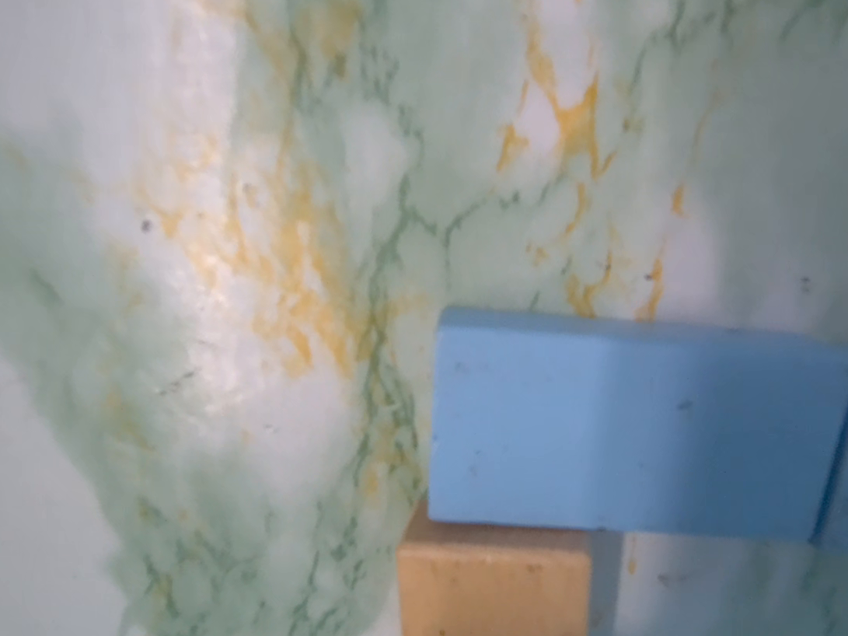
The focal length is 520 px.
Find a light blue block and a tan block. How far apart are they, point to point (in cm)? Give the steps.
Light blue block: at (597, 424), depth ~ 7.7 cm
Tan block: at (493, 586), depth ~ 7.7 cm
Offset in the image plane ~ 2.7 cm
Depth offset = 7.7 - 7.7 = 0.0 cm
Distance = sqrt(offset in the image plane**2 + depth offset**2) = sqrt(2.7**2 + 0.0**2) = 2.7 cm
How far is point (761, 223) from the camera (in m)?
0.085
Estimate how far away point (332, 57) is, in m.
0.076
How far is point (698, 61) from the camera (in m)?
0.077
